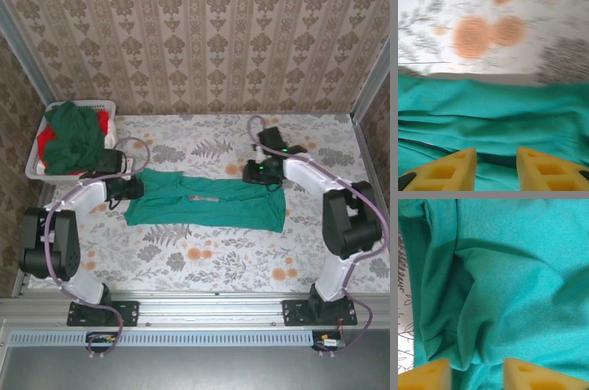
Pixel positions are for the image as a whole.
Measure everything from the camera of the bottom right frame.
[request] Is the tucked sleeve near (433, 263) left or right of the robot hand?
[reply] Left
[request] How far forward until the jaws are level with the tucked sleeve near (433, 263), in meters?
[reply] 0.051 meters
